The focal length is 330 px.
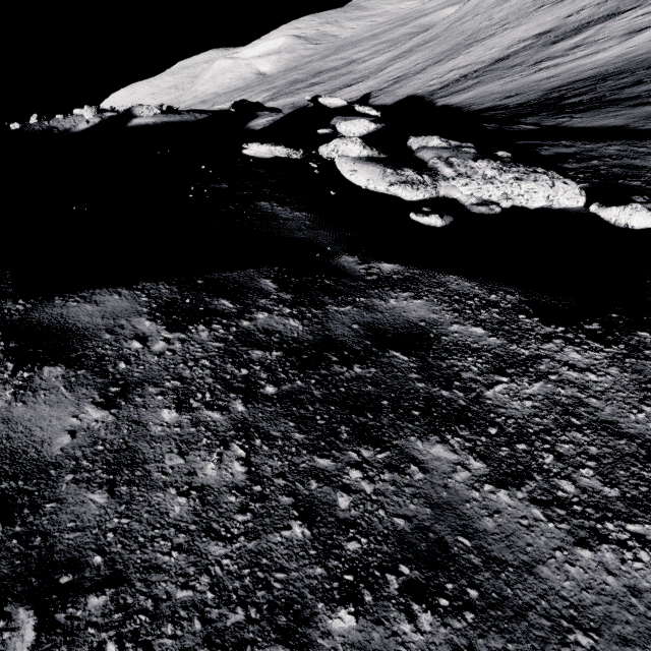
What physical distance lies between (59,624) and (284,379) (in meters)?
1.35

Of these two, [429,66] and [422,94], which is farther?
[429,66]

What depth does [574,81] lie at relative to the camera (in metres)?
15.8

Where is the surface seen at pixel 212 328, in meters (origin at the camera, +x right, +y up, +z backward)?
(-0.83, -0.02, -2.38)

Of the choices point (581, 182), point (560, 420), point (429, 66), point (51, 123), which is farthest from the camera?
point (429, 66)

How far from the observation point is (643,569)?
1.41 m

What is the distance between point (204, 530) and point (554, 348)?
2.47 metres

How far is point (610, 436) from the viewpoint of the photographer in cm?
184

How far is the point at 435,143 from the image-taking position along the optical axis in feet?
20.4

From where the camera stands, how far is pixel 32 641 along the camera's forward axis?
1141mm

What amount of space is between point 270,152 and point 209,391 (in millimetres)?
5614

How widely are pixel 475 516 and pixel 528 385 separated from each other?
98 cm

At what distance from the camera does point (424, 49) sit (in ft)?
164

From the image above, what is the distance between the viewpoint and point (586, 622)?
1.27 m

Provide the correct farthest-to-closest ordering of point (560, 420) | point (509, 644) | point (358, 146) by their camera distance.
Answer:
1. point (358, 146)
2. point (560, 420)
3. point (509, 644)

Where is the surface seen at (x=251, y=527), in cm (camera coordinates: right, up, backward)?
(-33, -89, -144)

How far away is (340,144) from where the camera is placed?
532 cm

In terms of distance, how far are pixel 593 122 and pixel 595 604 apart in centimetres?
1382

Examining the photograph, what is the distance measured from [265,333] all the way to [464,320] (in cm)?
154

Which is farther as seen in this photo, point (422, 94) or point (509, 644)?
point (422, 94)

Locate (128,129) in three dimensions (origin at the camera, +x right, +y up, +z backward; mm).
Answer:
(-11754, 11693, -19438)

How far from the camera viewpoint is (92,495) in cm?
150

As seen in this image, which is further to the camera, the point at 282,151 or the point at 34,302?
the point at 282,151
